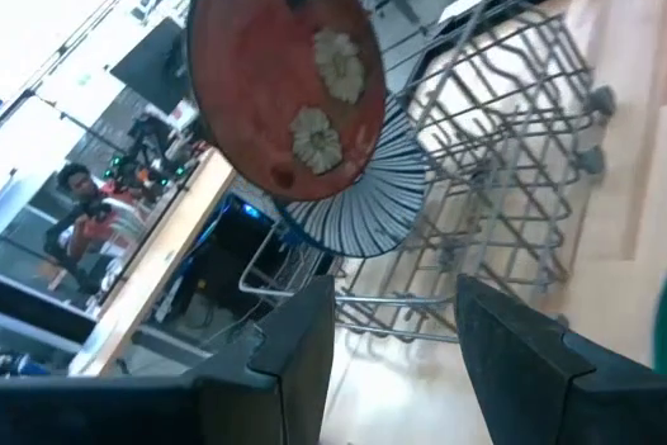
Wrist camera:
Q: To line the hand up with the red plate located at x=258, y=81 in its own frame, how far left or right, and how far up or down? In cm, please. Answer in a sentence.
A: The sideways and vertical offset from the gripper's axis to the red plate located at x=258, y=81 is 9 cm left and 5 cm up.
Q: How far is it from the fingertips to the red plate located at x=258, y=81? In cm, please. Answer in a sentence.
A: The distance from the fingertips to the red plate is 26 cm.
